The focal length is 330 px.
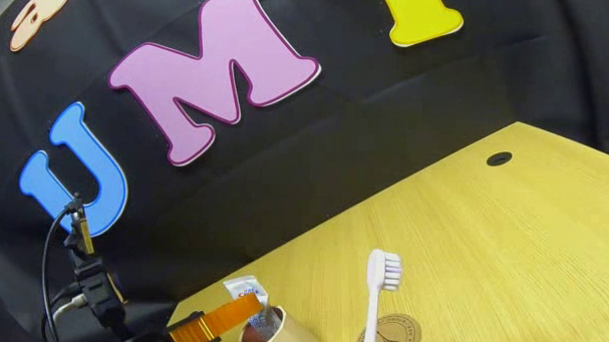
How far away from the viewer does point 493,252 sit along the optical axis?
35.7 cm

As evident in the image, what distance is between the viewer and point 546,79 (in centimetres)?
56.9

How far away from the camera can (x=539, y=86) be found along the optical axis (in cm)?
58.8

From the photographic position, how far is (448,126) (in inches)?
26.70

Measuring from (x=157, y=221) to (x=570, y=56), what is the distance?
1.071 meters

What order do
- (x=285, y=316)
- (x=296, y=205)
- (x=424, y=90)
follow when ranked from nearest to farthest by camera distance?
1. (x=285, y=316)
2. (x=424, y=90)
3. (x=296, y=205)

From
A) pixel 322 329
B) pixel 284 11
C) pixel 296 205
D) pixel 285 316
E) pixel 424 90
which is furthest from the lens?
pixel 296 205

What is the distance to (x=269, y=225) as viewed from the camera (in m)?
0.769

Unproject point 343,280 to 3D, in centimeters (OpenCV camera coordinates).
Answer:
(6.4, 21.0, 51.5)

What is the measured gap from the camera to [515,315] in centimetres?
24.9

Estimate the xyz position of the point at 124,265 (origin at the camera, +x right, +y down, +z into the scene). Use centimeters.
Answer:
(-50.5, 25.7, 75.1)

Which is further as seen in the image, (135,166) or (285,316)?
(135,166)

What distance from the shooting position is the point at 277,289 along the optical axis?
2.037 feet

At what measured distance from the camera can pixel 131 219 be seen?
71.3 centimetres

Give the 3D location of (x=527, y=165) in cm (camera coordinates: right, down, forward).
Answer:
(39.4, -2.9, 48.1)

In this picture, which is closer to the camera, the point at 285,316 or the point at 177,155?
the point at 285,316

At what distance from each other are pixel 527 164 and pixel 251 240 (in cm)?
65.2

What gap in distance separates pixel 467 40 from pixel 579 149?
349 mm

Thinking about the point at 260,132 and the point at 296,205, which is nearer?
the point at 260,132

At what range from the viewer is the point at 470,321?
28.2 cm

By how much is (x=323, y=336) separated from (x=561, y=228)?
1.229 feet

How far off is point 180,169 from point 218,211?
14.4cm

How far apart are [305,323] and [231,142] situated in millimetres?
428
